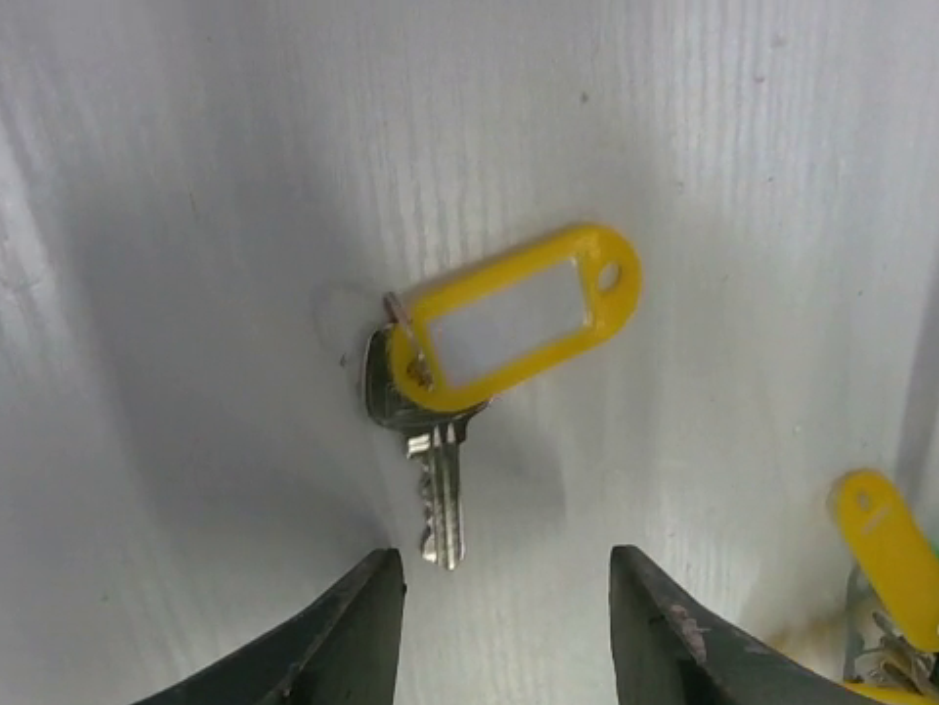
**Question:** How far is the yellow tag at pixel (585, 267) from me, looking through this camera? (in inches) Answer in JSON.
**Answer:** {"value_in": 5.3}

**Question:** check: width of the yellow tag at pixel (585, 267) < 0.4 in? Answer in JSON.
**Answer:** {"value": false}

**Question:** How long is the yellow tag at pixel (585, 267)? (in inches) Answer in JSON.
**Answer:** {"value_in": 1.9}

